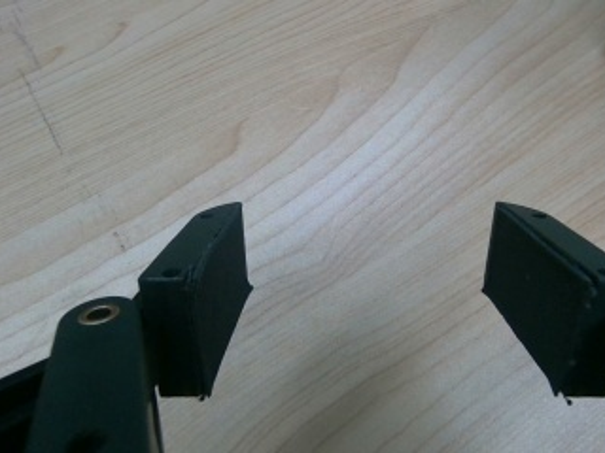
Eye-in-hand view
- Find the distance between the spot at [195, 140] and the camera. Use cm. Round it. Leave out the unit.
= 18
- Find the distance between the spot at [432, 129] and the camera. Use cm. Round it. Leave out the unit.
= 17
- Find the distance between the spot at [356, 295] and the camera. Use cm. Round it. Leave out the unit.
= 14
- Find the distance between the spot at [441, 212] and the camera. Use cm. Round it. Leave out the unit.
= 15
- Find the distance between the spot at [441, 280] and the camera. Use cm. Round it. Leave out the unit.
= 14
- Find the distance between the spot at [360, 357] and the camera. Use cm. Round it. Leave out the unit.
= 13
